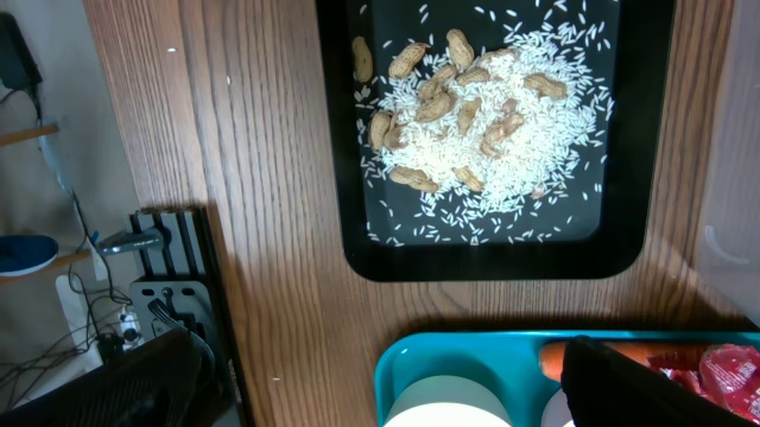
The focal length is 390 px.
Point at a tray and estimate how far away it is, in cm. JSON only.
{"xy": [394, 254], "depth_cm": 29.1}
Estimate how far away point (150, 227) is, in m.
0.296
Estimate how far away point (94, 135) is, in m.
1.264
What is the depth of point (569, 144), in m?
0.254
